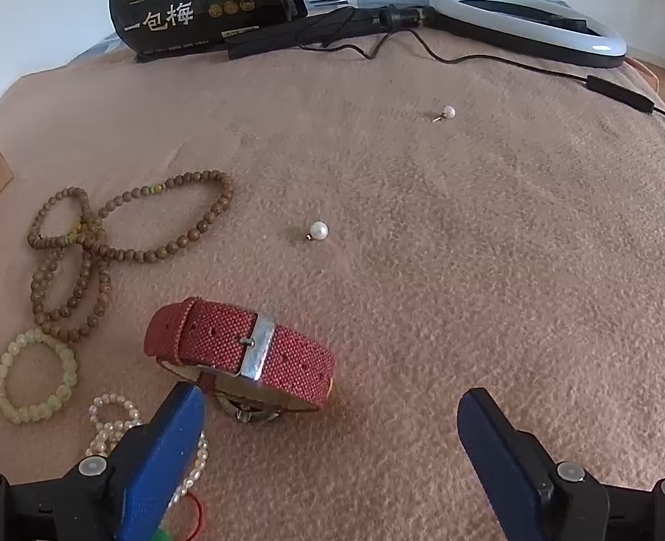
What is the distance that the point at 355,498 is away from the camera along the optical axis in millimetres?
118

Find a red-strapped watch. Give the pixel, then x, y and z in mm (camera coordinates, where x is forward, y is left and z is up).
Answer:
(240, 353), at (104, 25, -22)

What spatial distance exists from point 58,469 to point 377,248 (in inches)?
7.08

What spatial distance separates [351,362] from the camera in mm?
150

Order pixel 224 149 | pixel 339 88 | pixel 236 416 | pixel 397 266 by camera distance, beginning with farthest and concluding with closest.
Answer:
pixel 339 88
pixel 224 149
pixel 397 266
pixel 236 416

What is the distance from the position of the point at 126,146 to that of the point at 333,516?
0.979 feet

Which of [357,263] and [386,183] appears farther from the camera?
[386,183]

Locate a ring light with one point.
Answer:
[528,22]

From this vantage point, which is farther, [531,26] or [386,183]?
[531,26]

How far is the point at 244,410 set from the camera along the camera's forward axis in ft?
0.465

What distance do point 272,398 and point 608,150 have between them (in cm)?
26.1

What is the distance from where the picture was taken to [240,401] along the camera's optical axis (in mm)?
142

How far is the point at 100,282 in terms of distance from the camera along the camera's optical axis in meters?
0.186

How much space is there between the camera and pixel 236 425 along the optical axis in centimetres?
13.9

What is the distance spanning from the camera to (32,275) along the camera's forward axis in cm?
20.2

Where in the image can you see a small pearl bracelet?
[114,419]

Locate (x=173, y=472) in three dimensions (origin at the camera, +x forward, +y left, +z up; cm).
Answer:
(8.3, 3.9, -5.0)

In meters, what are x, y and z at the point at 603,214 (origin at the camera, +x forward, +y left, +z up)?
(0.181, -0.150, 0.032)

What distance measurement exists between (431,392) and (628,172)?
202 mm

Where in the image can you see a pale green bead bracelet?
(34, 376)

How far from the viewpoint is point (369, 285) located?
6.72 inches
